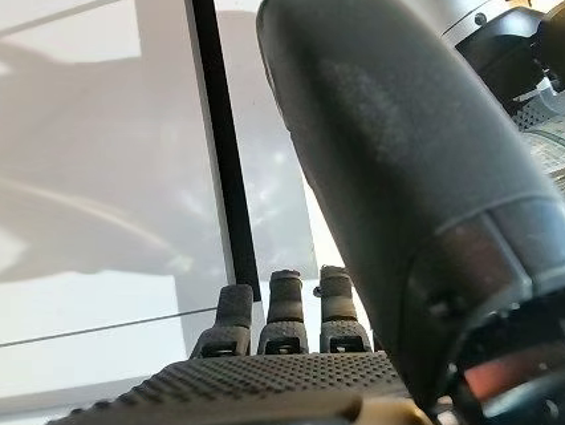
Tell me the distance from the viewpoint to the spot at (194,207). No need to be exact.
31 cm
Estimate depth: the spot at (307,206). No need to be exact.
26 cm
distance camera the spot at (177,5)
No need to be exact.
31 cm
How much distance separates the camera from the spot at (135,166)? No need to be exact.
32 cm
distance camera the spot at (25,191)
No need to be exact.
35 cm
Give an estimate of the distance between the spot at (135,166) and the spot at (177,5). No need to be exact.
12 cm
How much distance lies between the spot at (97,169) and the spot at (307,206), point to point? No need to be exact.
18 cm
